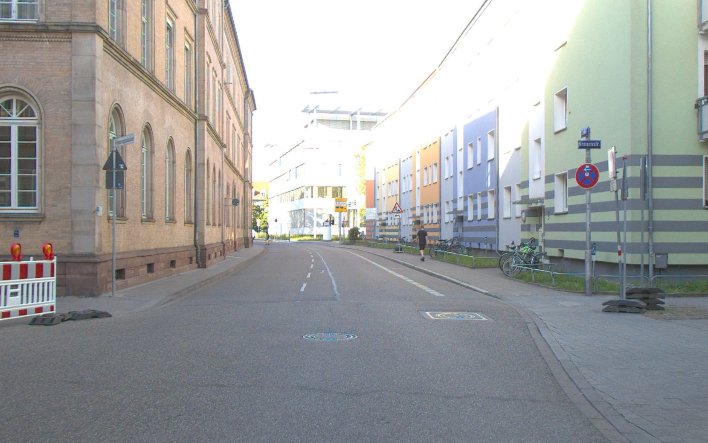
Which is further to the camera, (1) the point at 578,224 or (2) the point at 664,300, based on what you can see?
(1) the point at 578,224

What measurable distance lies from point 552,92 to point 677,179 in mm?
7344

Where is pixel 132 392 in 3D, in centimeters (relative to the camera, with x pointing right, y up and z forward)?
(-211, -155, 655)

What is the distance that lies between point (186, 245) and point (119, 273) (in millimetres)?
8224

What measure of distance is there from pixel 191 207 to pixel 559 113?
14551 mm

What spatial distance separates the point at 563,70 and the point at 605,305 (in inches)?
449

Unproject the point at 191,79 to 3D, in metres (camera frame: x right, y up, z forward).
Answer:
(-6.54, 5.43, 27.79)

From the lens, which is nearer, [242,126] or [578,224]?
[578,224]

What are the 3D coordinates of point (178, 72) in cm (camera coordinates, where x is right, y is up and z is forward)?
(-634, 511, 2493)

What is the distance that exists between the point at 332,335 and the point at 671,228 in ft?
40.7

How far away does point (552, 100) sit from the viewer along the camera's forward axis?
2484cm

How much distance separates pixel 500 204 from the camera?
105 feet

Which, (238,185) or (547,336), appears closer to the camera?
(547,336)

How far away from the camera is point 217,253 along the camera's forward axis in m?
33.9

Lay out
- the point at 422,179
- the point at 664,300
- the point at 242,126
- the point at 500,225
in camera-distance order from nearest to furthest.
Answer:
the point at 664,300, the point at 500,225, the point at 422,179, the point at 242,126

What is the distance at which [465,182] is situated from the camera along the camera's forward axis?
130ft

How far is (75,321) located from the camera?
40.8 ft

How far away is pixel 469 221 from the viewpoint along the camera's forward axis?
38.4 meters

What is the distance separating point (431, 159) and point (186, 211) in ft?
88.7

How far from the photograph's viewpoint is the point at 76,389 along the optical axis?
6742mm

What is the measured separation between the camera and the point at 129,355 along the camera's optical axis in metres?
8.34

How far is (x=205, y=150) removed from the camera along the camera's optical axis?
2864cm

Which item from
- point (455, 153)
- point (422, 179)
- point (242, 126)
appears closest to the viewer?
point (455, 153)
